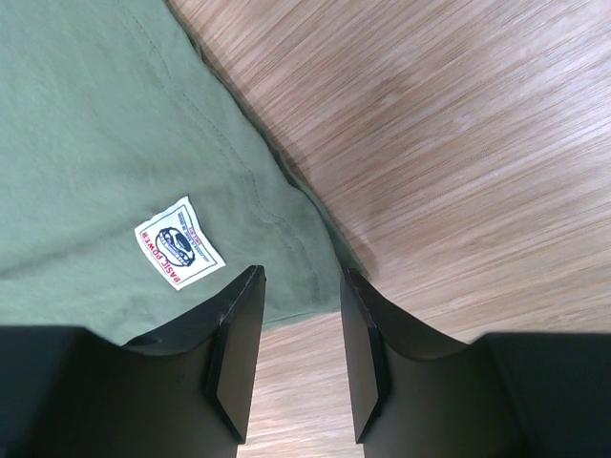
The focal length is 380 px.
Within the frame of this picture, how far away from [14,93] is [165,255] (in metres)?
0.112

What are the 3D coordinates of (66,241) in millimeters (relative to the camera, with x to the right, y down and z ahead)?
(-150, 8, 232)

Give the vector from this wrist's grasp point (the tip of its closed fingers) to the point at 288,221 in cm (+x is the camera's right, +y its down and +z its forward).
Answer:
(-0.5, -2.1, 2.2)

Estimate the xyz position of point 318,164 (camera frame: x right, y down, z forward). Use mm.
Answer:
(5, -27, 155)

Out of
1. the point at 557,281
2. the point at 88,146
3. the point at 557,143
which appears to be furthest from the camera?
the point at 88,146

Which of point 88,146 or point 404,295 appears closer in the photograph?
point 404,295

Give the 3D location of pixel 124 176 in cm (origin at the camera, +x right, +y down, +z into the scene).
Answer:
(-9.4, -2.7, 19.2)

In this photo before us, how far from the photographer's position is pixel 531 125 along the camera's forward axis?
0.124 m

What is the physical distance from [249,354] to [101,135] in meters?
0.141

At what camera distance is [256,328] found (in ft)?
0.405

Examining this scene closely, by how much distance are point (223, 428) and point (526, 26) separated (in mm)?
139

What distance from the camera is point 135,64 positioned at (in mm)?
162

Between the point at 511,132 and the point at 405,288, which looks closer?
the point at 511,132

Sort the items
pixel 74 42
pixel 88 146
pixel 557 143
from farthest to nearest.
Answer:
1. pixel 88 146
2. pixel 74 42
3. pixel 557 143

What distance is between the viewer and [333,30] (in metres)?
0.131

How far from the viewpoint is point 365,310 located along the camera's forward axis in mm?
95

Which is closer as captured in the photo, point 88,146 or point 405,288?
point 405,288

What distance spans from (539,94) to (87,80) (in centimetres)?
18.8

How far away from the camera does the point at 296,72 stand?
0.463 feet

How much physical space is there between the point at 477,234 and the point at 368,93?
2.72 inches

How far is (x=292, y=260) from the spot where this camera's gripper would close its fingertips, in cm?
3.0

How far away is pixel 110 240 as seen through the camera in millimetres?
218

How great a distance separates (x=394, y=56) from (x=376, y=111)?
0.019 m

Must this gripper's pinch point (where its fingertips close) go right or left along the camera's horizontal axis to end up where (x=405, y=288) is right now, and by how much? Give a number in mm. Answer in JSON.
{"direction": "right", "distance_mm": 47}

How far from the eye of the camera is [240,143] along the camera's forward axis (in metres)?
0.162

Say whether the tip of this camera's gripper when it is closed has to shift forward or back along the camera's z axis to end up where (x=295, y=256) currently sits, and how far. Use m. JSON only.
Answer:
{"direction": "forward", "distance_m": 0.028}

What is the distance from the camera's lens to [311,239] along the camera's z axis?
0.559 feet
